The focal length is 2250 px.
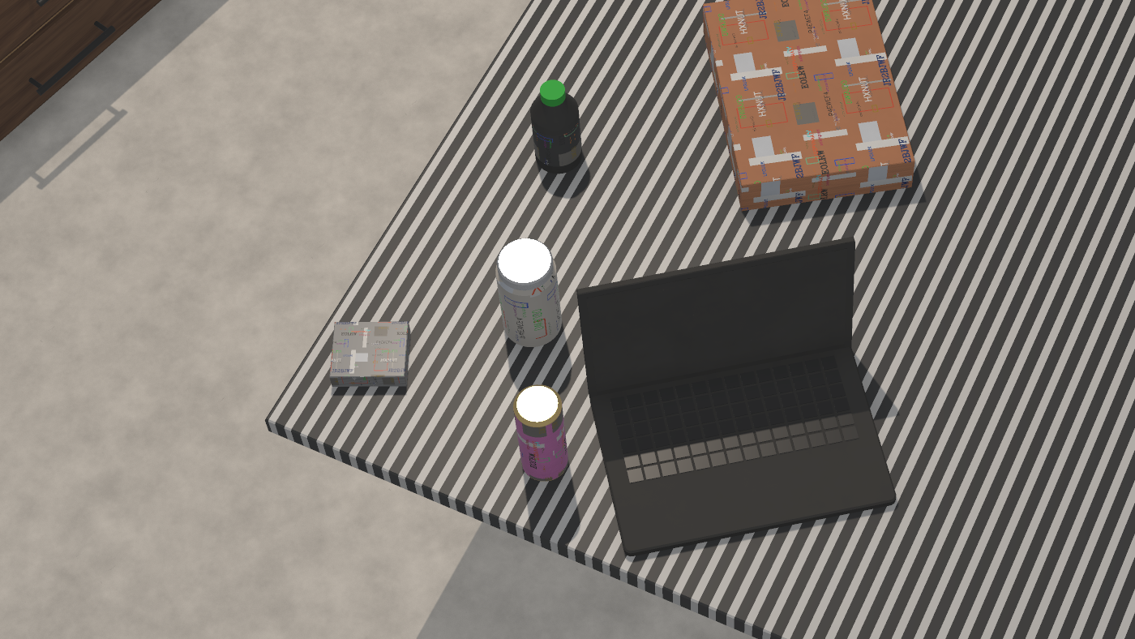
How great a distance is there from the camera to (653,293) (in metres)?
2.454

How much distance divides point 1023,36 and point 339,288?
113.3cm

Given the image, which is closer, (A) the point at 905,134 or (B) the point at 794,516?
(B) the point at 794,516

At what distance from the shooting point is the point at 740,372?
2.584 metres

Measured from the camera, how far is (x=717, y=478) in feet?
8.247

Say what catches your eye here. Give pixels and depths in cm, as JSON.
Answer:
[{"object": "bottle", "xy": [556, 129], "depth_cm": 268.4}, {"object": "laptop", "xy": [731, 397], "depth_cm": 256.6}]

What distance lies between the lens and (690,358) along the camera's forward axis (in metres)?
2.555

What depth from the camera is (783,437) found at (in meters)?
2.536

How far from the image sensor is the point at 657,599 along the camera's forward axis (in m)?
3.116

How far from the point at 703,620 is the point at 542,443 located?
729 millimetres

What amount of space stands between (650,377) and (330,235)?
40.54 inches

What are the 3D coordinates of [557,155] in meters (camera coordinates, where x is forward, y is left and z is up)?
(2.728, 0.012, 0.199)

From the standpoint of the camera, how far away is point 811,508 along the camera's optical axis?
8.161 ft

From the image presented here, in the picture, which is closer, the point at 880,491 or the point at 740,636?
the point at 880,491

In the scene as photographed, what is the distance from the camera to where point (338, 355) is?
8.574 ft

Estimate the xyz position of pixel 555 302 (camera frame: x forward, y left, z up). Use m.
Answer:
(2.580, 0.013, 0.019)

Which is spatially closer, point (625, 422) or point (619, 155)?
point (625, 422)

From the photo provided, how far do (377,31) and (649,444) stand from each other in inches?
53.32
